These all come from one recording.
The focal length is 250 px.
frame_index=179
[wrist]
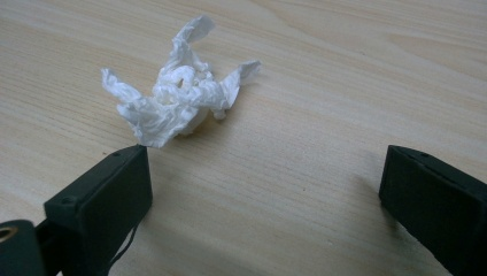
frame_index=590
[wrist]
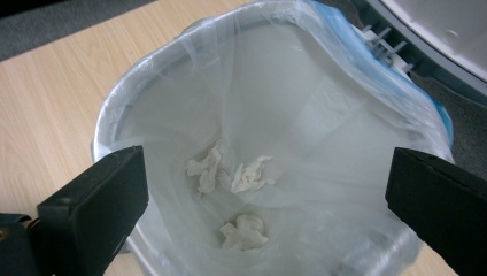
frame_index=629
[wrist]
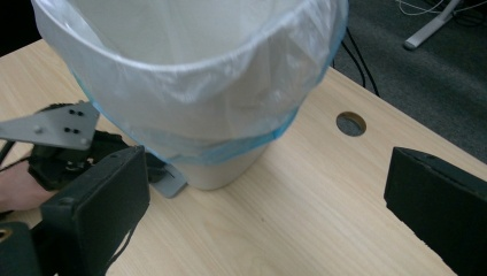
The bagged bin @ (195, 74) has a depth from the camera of 0.13 meters.
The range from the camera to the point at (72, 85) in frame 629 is 0.44 meters.
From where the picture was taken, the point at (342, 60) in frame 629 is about 1.39 meters away.
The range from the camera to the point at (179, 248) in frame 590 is 0.15 meters.
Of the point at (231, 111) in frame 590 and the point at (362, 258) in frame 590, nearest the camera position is the point at (362, 258) in frame 590.
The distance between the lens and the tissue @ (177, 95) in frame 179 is 0.08 meters.
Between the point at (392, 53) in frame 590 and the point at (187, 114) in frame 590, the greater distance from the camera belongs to the point at (187, 114) in frame 590.
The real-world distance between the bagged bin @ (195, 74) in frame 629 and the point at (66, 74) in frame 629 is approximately 0.45 meters.
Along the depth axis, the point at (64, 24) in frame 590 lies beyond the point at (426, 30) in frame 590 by 1.12 meters.
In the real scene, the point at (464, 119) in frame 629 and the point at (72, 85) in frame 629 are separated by 1.58 meters, point to point.
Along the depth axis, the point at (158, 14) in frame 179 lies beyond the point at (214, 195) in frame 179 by 0.05 meters.
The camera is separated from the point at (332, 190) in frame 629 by 0.35 meters.
